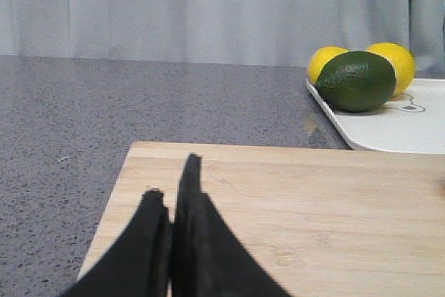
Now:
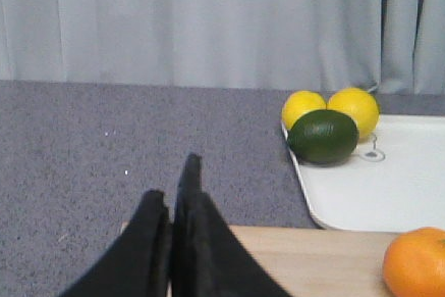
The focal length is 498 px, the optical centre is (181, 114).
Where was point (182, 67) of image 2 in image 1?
[197, 43]
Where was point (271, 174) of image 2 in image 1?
[299, 120]
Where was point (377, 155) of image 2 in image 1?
[416, 108]
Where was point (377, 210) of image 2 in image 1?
[425, 145]
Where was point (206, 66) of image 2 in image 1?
[222, 42]
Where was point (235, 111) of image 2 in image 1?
[255, 80]
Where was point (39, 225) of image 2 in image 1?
[36, 152]
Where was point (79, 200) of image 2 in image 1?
[83, 135]
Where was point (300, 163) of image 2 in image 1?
[332, 110]
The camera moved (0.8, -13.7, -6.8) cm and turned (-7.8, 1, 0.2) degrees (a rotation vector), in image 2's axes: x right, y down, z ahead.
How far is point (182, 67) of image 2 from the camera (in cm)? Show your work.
Match in image 1: (197, 43)
Lens distortion: small
Corrected for the turn = (197, 43) rotated by (7.8, -1, -0.2) degrees = (188, -28)
Shift in y = -28 - 67 = -95 px
Pixels from centre = -28 - 114 = -142 px
Depth = (focal length * move down - pixels from centre * move ahead) / shift = (498 * (-13.7) - (-142) * (-6.8)) / (-95) = (-6822.6 - 965.6) / (-95) = -7788.2 / (-95) = 82.0 cm
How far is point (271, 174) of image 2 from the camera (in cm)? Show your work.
Match in image 1: (299, 120)
Lens distortion: small
Corrected for the turn = (299, 120) rotated by (7.8, -1, -0.2) degrees = (291, 52)
Shift in y = 52 - 174 = -122 px
Pixels from centre = 52 - 114 = -62 px
Depth = (focal length * move down - pixels from centre * move ahead) / shift = (498 * (-13.7) - (-62) * (-6.8)) / (-122) = (-6822.6 - 421.6) / (-122) = -7244.2 / (-122) = 59.4 cm
